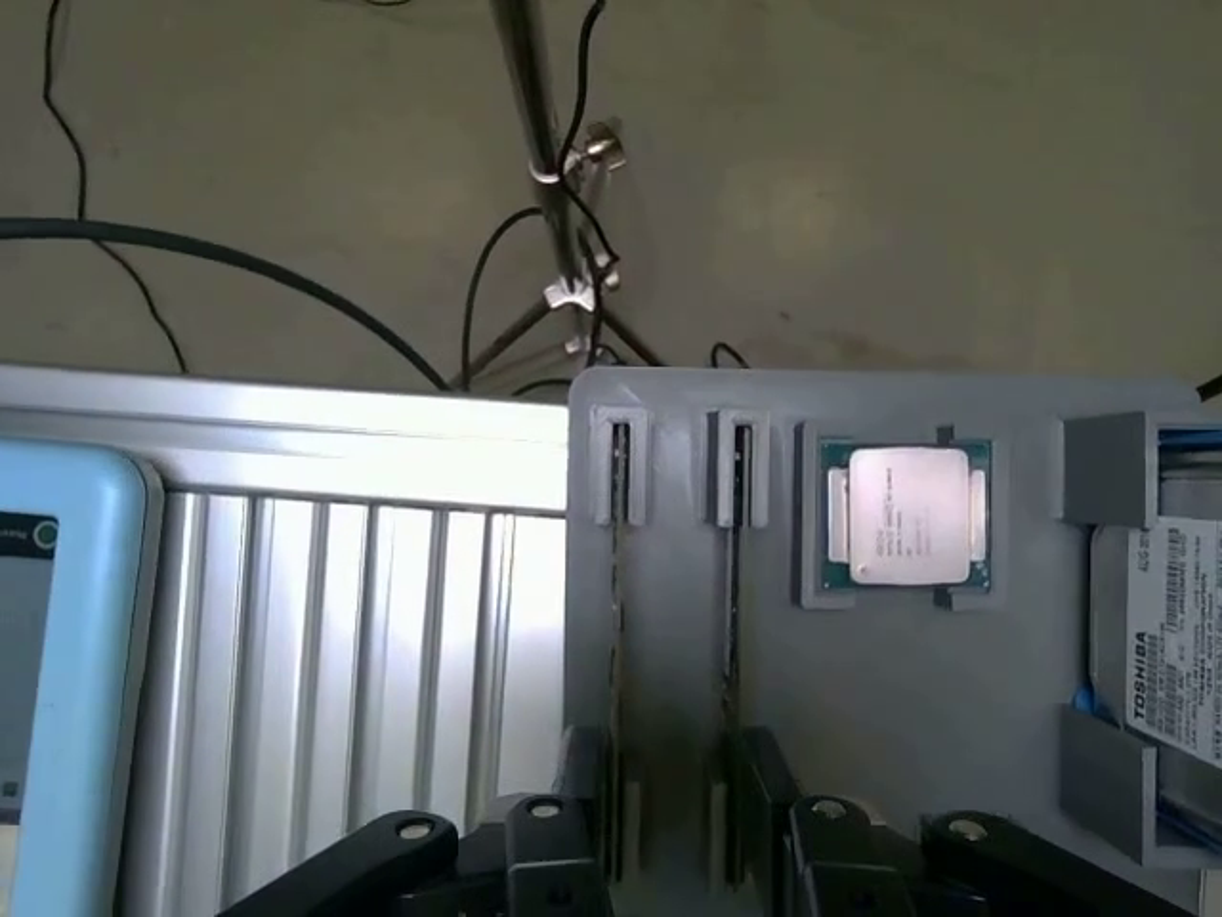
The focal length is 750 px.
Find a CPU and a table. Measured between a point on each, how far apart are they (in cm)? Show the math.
CPU: at (907, 520), depth ≈ 23.0 cm
Table: at (365, 648), depth ≈ 25.2 cm
Offset across the image ≈ 17.9 cm
Depth offset = 25.2 - 23.0 = 2.2 cm
Straight-line distance = √(offset across the image² + depth offset²) = √(17.9² + 2.2²) = 18.0 cm
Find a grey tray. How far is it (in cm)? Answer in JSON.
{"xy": [898, 707], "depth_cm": 24.2}
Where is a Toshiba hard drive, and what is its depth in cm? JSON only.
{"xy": [1165, 648], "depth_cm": 20.4}
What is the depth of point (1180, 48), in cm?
114.0
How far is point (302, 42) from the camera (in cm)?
112.0
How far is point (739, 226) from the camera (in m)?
1.118
